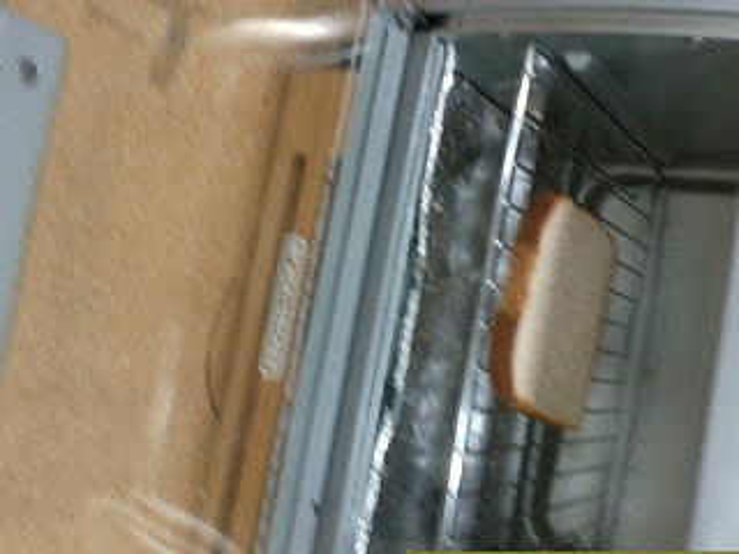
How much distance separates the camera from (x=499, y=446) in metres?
0.451

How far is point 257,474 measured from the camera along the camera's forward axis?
1.118ft

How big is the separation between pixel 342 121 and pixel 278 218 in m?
0.072

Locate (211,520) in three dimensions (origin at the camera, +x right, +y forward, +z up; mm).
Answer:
(-86, 363, -126)

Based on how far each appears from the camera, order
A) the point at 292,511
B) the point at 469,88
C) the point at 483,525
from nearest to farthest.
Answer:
the point at 292,511 < the point at 469,88 < the point at 483,525

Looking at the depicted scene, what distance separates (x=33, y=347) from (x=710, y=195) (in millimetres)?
413

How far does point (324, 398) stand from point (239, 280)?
83mm

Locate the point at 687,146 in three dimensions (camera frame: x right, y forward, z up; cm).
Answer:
(18.6, 43.3, 7.8)

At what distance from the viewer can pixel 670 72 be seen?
12.74 inches

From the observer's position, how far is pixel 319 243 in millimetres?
317

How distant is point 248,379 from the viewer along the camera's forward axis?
361 millimetres

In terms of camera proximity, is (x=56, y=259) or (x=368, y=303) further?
(x=368, y=303)

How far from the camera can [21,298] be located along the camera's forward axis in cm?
28.0

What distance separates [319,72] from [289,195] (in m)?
0.064

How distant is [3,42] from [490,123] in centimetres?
27.5

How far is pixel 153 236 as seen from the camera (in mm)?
323

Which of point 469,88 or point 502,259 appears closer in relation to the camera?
point 502,259

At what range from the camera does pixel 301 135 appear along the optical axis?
0.364 m

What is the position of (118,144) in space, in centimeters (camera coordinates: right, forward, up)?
(-11.2, 30.4, 5.6)

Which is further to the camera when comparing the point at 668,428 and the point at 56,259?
the point at 668,428

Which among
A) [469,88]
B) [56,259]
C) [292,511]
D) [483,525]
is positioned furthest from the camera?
[483,525]

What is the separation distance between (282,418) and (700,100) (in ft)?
0.832

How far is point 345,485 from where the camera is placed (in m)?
0.325
